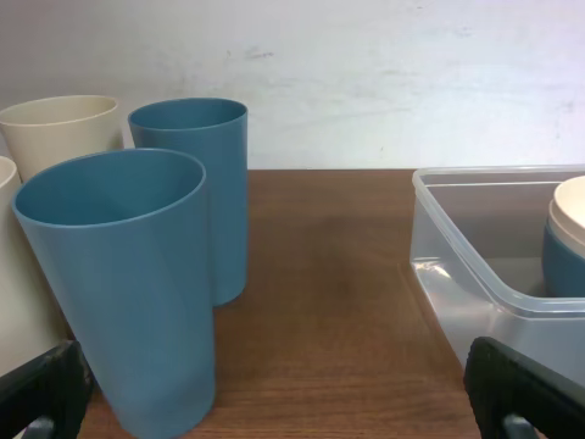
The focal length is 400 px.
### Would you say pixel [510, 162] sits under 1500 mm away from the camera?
yes

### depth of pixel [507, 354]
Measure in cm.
8.3 cm

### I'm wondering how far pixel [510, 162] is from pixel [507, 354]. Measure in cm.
64.8 cm

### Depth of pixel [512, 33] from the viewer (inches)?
21.6 in

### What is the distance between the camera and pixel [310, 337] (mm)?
329 mm

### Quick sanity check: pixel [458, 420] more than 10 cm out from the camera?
yes

